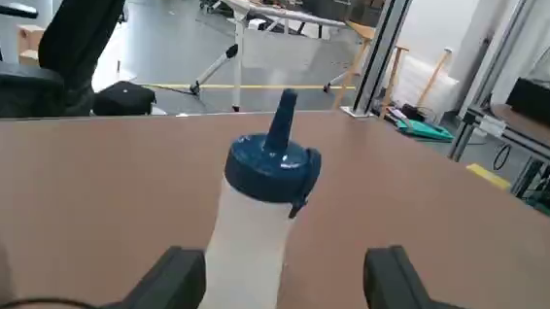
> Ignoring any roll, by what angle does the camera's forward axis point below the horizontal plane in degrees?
26
